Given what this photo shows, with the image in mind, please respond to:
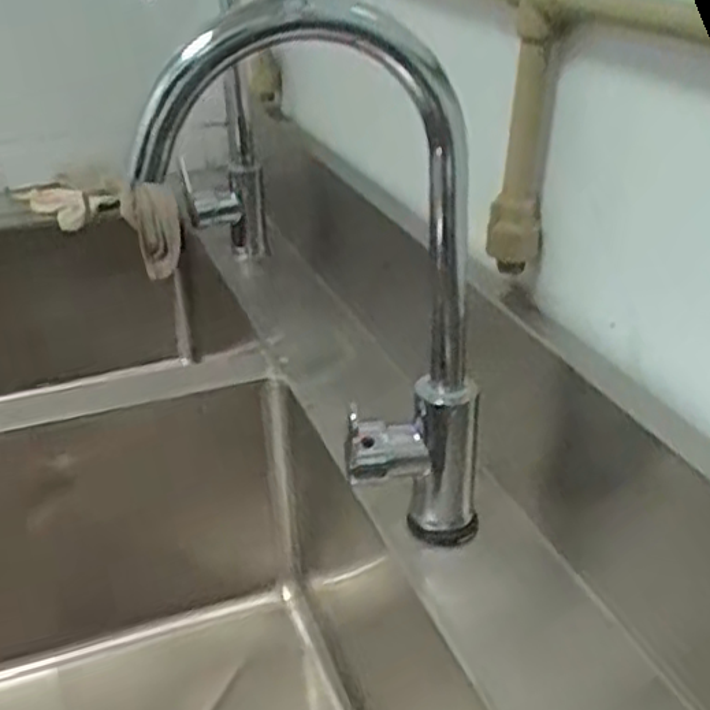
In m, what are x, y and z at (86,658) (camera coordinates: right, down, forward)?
(-0.284, 0.322, 0.908)

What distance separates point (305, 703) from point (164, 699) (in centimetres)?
14.9

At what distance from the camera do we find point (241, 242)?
1.11 m

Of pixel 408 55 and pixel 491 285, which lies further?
pixel 491 285

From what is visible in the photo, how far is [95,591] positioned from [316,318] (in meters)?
0.57

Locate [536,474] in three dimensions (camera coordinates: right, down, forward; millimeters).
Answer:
(146, 96, 685)

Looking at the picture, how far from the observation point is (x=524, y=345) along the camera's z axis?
2.364 ft

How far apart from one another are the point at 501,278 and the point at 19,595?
87.4 cm

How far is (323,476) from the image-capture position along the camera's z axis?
2.978ft

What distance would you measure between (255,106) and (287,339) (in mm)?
366

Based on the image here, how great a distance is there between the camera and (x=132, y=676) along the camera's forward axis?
86.8 centimetres

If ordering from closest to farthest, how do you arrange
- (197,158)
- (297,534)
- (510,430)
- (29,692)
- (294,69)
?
1. (510,430)
2. (29,692)
3. (297,534)
4. (294,69)
5. (197,158)

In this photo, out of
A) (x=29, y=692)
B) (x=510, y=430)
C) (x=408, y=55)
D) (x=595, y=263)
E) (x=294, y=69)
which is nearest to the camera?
(x=408, y=55)

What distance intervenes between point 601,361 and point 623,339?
2.4 cm

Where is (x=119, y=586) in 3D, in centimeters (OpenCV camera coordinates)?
(-33.5, 32.9, 122.1)

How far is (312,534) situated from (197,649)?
0.17 m

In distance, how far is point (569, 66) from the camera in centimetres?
53.6

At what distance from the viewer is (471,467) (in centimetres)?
60.3

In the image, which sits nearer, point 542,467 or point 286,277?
point 542,467

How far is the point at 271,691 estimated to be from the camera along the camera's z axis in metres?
0.87

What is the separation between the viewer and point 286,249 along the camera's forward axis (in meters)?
1.18

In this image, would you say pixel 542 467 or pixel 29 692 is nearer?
pixel 542 467

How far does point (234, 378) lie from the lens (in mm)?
826
